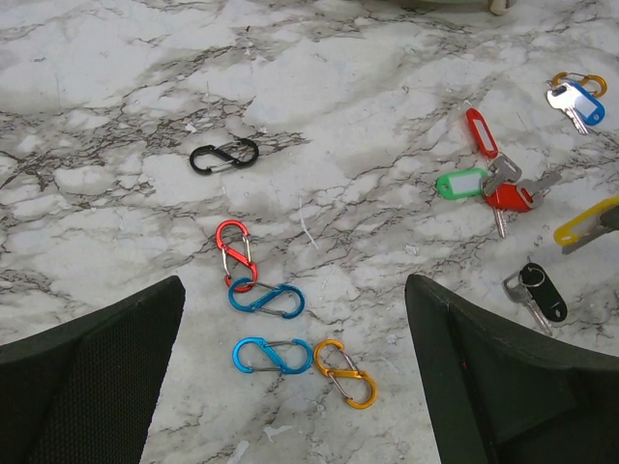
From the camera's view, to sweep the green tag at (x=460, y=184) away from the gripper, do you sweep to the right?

Yes

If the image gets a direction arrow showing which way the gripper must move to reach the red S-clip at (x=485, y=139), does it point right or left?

Right

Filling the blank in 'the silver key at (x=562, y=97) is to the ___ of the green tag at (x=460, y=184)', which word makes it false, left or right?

Left

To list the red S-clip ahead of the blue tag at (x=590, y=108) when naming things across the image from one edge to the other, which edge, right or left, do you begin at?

Left

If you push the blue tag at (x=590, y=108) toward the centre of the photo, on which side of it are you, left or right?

Right

